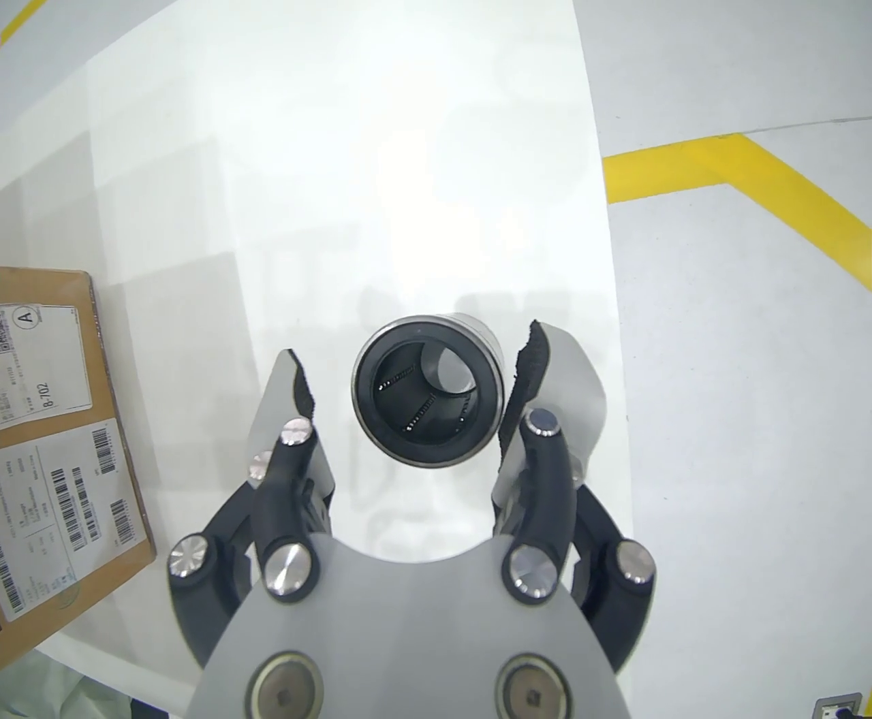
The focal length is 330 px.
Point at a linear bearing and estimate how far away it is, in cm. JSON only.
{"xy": [427, 392], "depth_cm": 15.4}
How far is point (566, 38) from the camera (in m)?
0.14
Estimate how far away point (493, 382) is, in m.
0.09
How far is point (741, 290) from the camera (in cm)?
59.6
